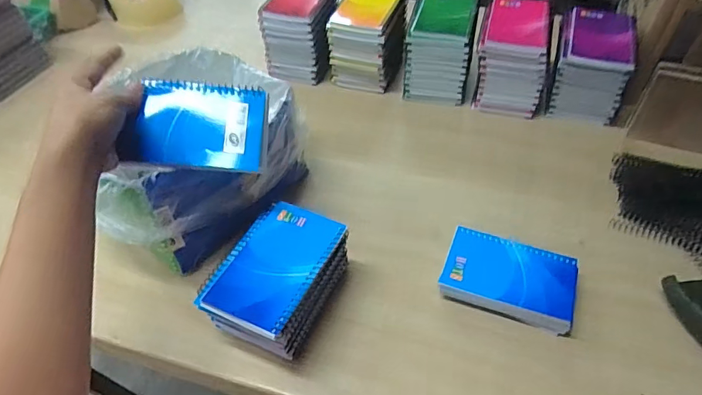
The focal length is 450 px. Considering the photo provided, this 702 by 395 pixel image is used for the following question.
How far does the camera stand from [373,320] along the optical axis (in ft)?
1.50

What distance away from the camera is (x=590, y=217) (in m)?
0.53

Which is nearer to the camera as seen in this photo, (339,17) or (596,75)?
(596,75)

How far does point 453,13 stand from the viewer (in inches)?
26.79

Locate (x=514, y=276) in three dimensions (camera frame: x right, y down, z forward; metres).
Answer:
(0.170, 0.083, 0.454)

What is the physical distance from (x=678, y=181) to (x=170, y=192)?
0.60 metres

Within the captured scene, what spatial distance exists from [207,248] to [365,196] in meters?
0.21

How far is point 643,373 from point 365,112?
51.3 centimetres

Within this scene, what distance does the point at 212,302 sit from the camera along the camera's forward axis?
1.303 feet

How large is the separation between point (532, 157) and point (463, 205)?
0.15 meters

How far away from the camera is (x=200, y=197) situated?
0.46m

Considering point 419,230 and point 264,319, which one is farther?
point 419,230

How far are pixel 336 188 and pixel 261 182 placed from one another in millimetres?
127

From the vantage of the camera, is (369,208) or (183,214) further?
(369,208)

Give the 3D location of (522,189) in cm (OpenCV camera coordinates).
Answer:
(22.7, -1.0, 58.3)

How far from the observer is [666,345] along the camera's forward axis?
422mm

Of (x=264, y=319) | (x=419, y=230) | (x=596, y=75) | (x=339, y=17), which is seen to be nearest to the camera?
(x=264, y=319)

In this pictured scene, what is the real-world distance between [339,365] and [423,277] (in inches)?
5.22

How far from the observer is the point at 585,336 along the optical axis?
0.44 meters

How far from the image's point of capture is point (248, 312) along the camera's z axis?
0.39 metres

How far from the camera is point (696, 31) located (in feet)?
1.97

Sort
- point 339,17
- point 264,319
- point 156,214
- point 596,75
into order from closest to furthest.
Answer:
point 264,319 < point 156,214 < point 596,75 < point 339,17

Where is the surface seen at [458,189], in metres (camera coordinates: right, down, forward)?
(0.142, -0.010, 0.584)
